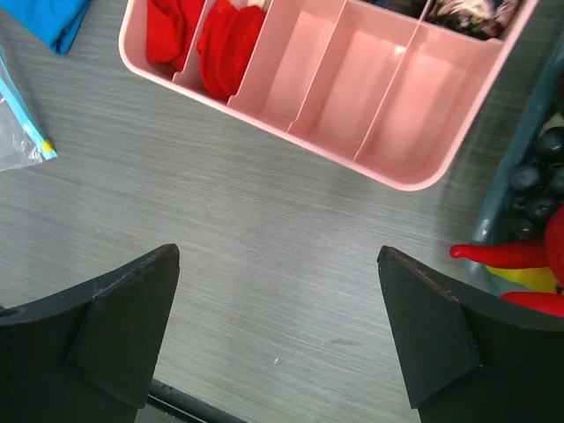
Determine whether the spot at [538, 57] is positioned at a distance of less than 600 millimeters from the camera. Reply YES or NO.
YES

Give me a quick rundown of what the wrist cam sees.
A pink divided organizer sits on a gray wood-grain surface, with red fabric in some compartments and others empty. A container at the right edge holds red, yellow and dark round items, and a blue cloth and a clear bag with a blue strip are at the upper left. Two black gripper fingers come in from the bottom corners.

If I'm looking through this camera, how far away is the point at [507, 184], in mm?
It's about 241 millimeters away.

What's the depth of the spot at [267, 375] in this frame, in mm?
Somewhere near 407 millimeters.

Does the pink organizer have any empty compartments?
Yes, it has empty compartments.

